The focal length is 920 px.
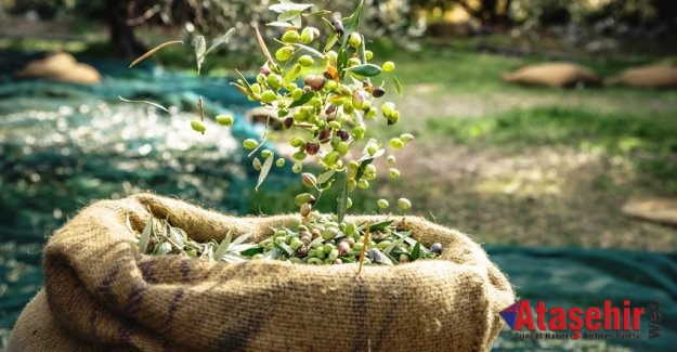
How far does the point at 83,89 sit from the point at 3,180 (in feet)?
11.0

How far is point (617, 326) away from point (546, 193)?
10.7ft

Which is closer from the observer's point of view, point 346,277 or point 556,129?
point 346,277

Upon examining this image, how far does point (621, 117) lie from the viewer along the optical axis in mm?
10320

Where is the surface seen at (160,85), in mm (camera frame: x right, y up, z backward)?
(-1994, 1021, -10383)

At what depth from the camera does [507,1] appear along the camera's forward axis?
20.0 metres

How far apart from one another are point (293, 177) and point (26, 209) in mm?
2046

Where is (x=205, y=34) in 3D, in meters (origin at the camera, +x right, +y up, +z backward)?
(-0.73, 0.78, -5.09)

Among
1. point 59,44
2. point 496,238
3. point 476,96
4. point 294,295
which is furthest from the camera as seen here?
point 59,44

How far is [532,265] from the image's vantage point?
535 cm

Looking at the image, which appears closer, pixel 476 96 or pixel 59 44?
pixel 476 96

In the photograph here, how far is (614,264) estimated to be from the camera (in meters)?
5.40

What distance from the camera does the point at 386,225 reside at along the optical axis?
2387 mm

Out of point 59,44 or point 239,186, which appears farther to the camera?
point 59,44

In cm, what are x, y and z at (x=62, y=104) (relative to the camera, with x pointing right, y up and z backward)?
(-276, 71, -923)

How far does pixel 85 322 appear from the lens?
6.47 feet

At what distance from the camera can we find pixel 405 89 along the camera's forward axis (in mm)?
12969

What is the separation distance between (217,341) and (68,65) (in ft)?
33.4

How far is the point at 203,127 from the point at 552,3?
56.7 feet

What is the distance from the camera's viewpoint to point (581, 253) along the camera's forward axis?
18.1ft

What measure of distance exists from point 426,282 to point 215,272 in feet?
1.48

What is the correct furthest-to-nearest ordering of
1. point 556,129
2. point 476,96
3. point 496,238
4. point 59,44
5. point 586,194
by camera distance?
point 59,44 → point 476,96 → point 556,129 → point 586,194 → point 496,238

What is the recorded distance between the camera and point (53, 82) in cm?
1092
